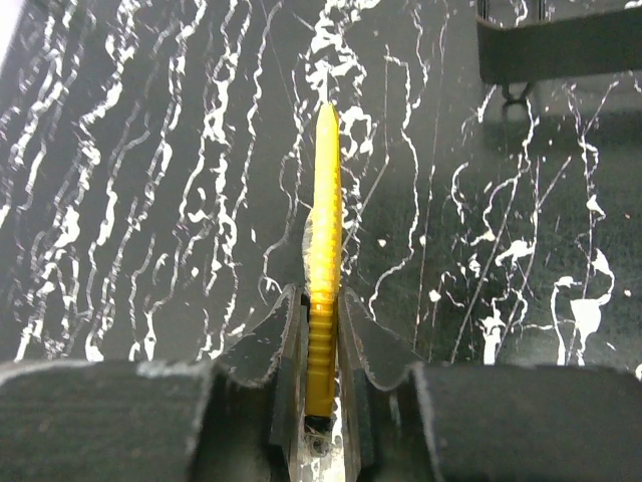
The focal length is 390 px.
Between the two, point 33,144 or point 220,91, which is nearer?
point 220,91

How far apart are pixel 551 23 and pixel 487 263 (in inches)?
5.01

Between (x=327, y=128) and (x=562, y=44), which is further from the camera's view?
(x=562, y=44)

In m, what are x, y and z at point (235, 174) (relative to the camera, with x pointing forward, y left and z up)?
(0.328, 0.075, 0.059)

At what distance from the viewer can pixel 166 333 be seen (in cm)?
31.5

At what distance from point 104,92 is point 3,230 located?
0.19 m

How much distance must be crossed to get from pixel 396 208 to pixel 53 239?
1.161 feet

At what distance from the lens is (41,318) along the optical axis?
377mm

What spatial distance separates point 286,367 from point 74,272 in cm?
37.8

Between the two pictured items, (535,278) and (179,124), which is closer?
(535,278)

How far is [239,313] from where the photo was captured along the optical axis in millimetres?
293

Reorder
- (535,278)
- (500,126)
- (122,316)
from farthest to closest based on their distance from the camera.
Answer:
1. (122,316)
2. (500,126)
3. (535,278)

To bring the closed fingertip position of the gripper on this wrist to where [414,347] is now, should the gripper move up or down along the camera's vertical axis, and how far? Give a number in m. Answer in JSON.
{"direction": "down", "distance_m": 0.043}

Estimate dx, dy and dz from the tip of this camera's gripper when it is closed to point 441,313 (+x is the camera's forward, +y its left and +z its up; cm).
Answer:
(8.9, -7.3, -2.2)

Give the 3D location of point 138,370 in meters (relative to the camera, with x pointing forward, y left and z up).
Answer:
(0.034, 0.016, -0.011)

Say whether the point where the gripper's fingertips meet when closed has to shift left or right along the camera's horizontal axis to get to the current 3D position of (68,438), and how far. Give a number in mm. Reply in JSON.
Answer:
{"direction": "left", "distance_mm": 18}

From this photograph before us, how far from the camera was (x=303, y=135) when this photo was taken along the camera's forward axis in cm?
31.1

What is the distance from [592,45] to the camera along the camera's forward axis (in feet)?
0.64

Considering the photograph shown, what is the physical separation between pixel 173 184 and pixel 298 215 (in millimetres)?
135

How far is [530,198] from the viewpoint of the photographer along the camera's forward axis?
235 mm

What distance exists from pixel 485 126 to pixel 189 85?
27.7cm

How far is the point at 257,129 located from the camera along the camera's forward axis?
331mm

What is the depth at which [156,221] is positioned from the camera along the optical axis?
34.9 cm

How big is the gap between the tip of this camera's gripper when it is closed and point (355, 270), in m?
0.12

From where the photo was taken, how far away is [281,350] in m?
0.09

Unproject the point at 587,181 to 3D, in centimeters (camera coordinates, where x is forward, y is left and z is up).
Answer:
(22.5, -15.2, 3.7)

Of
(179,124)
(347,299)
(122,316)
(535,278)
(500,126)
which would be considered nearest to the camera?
(347,299)
